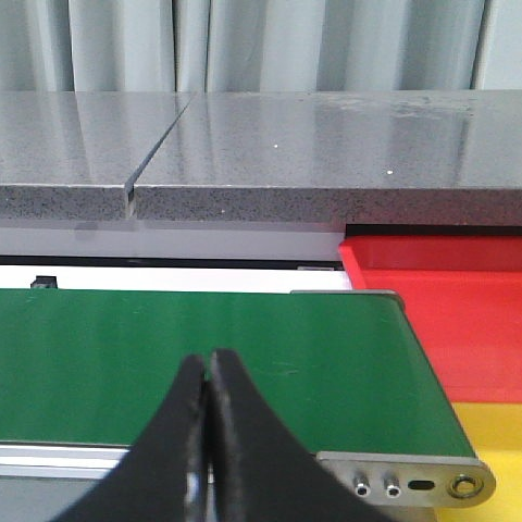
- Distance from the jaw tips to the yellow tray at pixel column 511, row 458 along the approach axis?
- 17.4 cm
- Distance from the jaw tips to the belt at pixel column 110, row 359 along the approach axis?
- 18.0 cm
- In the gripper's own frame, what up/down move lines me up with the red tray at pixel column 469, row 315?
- 15.7 cm down
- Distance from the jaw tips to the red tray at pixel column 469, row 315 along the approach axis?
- 33.9 cm
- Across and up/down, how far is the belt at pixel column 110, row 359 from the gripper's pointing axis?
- 6.1 cm left, 10.5 cm down
